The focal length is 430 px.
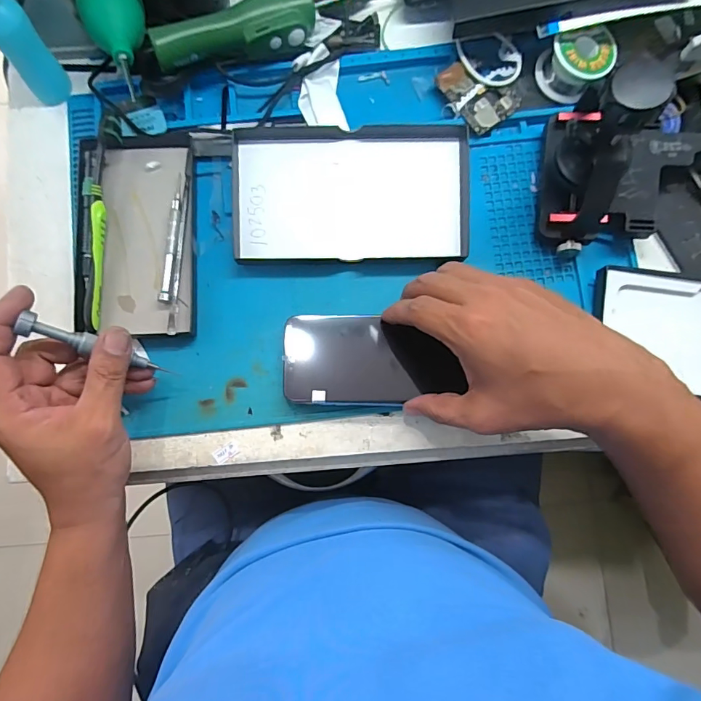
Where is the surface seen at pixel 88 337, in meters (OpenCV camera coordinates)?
(-0.185, -0.008, 0.296)

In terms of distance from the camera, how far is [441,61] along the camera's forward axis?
1.396ft

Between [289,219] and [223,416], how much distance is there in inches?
7.06

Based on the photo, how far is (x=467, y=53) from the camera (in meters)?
0.428

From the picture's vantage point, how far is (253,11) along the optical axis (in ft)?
1.247

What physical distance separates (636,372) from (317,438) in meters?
0.222

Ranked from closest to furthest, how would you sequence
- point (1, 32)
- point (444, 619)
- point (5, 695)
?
point (444, 619) → point (5, 695) → point (1, 32)

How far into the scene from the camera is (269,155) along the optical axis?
1.275 feet

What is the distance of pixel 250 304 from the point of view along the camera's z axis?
0.375 meters

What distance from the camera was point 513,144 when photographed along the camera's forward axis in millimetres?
419

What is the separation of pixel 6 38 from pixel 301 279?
11.41 inches

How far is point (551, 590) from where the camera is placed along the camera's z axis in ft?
3.417

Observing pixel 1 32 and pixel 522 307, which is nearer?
pixel 522 307

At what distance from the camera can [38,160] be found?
40.1cm

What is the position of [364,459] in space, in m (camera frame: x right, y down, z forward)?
(0.011, 0.097, 0.372)

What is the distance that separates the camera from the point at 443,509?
1.638ft

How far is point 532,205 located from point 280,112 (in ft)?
0.777

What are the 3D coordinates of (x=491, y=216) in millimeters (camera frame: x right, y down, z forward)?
(121, -113, 403)

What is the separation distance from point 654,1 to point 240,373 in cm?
44.1

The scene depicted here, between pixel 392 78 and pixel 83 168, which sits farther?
pixel 392 78

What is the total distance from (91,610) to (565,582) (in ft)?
3.644

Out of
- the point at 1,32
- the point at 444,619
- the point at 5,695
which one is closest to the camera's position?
the point at 444,619

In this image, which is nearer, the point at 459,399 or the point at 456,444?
the point at 459,399
